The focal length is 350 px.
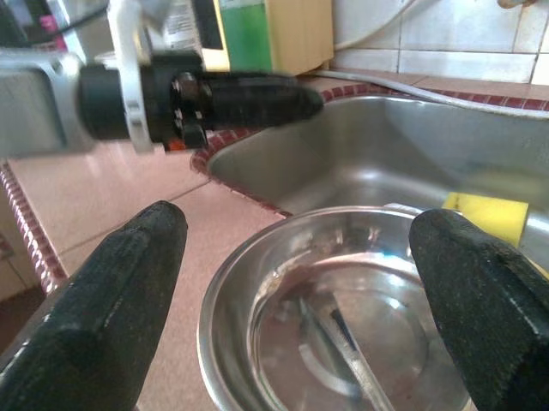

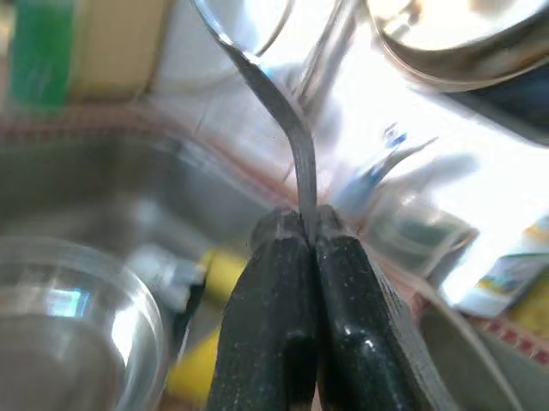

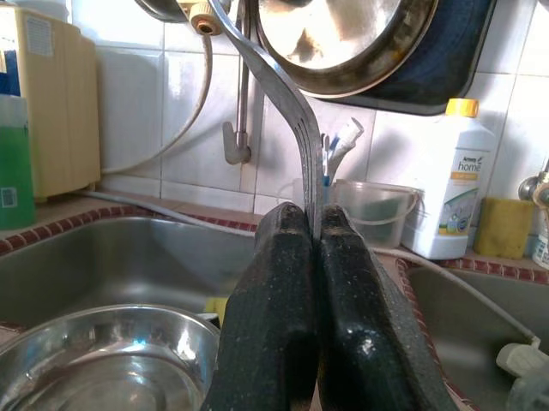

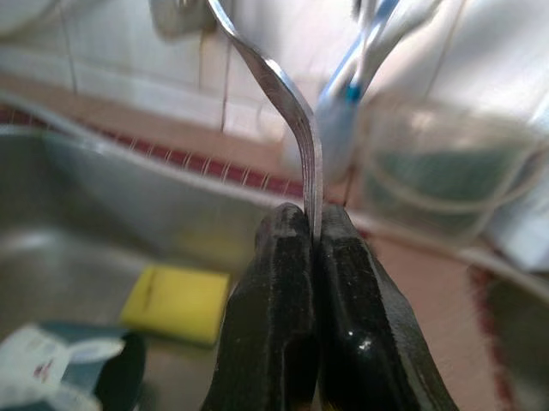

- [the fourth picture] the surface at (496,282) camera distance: 10.2 inches
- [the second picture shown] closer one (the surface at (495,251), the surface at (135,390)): the surface at (135,390)
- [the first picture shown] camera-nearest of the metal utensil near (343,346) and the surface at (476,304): the surface at (476,304)
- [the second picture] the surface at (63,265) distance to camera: 8.7 inches
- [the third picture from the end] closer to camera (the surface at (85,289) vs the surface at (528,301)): the surface at (85,289)
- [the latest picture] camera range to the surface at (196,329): 12.9 inches
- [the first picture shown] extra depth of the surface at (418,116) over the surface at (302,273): 10.9 inches
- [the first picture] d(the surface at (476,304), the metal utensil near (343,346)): 4.4 inches
